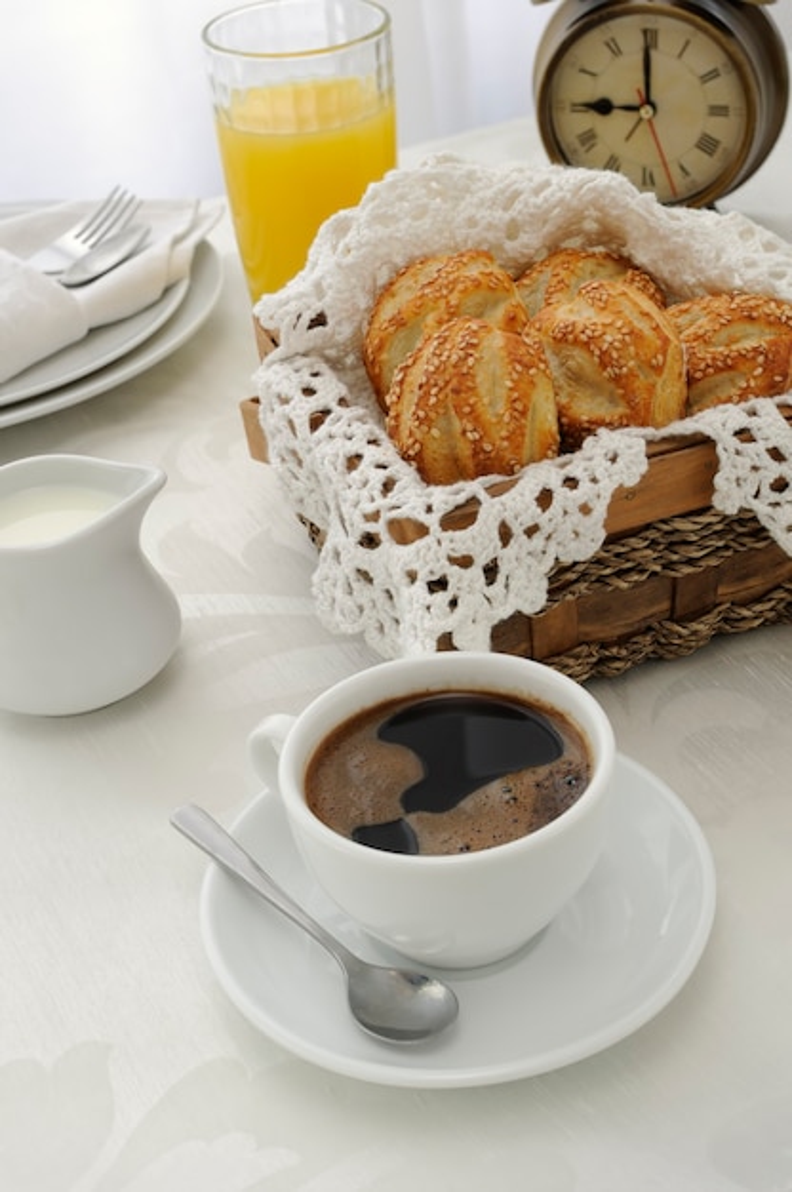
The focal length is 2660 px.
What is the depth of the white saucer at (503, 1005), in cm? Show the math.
Edges: (205, 953), (718, 895)
Real size ~ 14.4 cm
Size in pixels = sqrt((718 - 205)**2 + (953 - 895)**2) = 516 px
Depth = focal length * real size / size in pixels = 2660 * 14.4 / 516 = 74.2 cm
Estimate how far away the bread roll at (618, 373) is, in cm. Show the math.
Edges: (591, 281), (633, 427)
Real size ~ 4.8 cm
Size in pixels = sqrt((633 - 591)**2 + (427 - 281)**2) = 152 px
Depth = focal length * real size / size in pixels = 2660 * 4.8 / 152 = 84.0 cm
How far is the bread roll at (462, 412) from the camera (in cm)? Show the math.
Edges: (388, 401), (556, 402)
Real size ~ 5.2 cm
Size in pixels = sqrt((556 - 388)**2 + (402 - 401)**2) = 168 px
Depth = focal length * real size / size in pixels = 2660 * 5.2 / 168 = 82.3 cm
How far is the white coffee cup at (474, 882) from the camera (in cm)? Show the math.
Edges: (251, 754), (614, 754)
Real size ~ 9.9 cm
Size in pixels = 614 - 251 = 363 px
Depth = focal length * real size / size in pixels = 2660 * 9.9 / 363 = 72.5 cm
